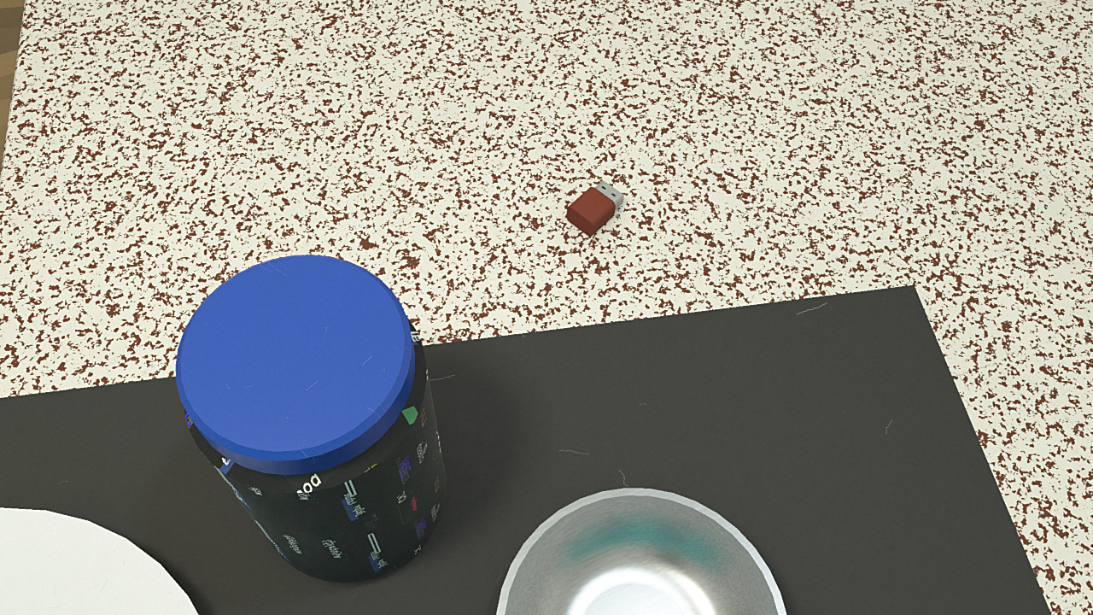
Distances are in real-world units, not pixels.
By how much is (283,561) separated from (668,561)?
0.152 m

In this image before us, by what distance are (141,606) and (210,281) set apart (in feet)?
0.502

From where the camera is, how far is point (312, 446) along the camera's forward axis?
26.3cm

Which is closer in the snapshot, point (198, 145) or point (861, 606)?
point (861, 606)

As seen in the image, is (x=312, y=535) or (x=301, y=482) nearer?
(x=301, y=482)

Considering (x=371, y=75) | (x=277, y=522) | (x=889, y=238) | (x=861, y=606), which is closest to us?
(x=277, y=522)

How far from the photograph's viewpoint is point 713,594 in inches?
14.34

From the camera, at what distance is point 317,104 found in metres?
0.496

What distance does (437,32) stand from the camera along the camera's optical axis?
20.71 inches

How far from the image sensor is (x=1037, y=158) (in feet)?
1.615

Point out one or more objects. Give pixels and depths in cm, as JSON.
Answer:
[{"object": "jar", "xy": [317, 413], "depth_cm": 26.8}]

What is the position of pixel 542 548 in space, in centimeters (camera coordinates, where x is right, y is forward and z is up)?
(-0.1, 35.8, -9.1)

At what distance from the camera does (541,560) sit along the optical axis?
0.359m

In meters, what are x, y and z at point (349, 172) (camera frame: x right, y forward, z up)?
(-0.099, 0.474, 0.068)

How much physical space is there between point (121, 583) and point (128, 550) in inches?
0.48

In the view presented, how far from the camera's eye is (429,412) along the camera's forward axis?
30.9 cm

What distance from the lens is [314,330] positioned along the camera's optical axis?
281mm

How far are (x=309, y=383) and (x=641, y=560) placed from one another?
0.542 ft
